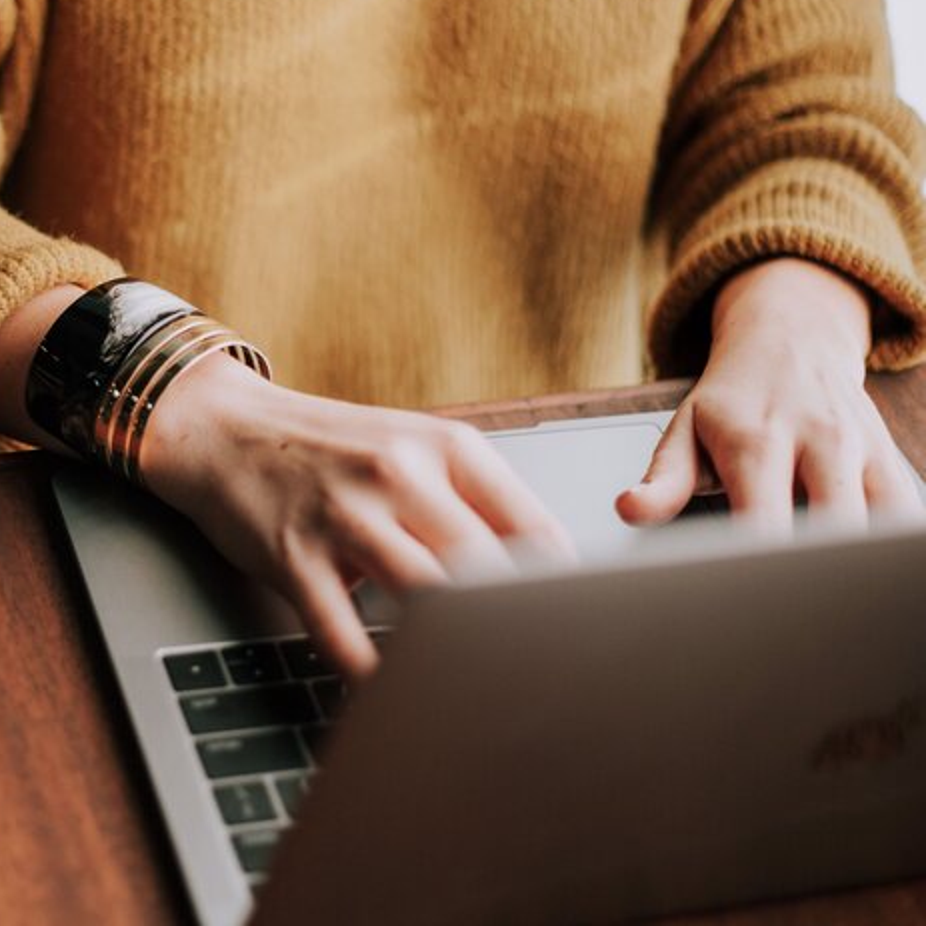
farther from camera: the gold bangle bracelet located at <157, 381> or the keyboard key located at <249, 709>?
the gold bangle bracelet
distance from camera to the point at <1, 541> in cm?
77.1cm
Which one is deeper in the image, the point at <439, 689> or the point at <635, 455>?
the point at <635, 455>
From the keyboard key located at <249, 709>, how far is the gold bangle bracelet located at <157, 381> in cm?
15.8cm
